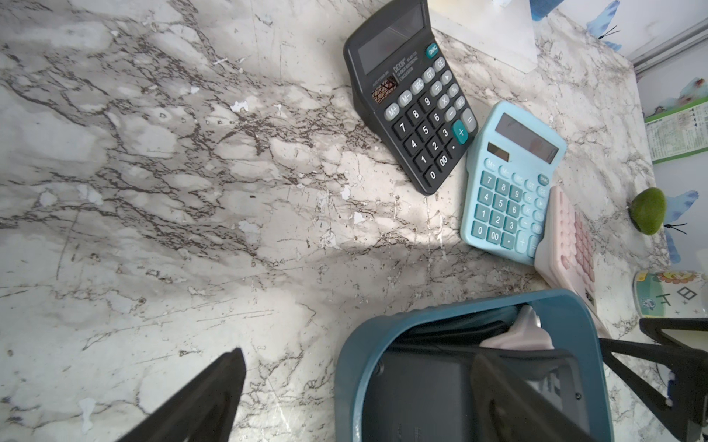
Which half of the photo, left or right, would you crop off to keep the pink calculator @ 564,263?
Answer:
Left.
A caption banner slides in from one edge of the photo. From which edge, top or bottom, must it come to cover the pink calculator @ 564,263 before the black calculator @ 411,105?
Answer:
Bottom.
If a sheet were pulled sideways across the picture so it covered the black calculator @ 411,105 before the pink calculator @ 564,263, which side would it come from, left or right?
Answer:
Left.
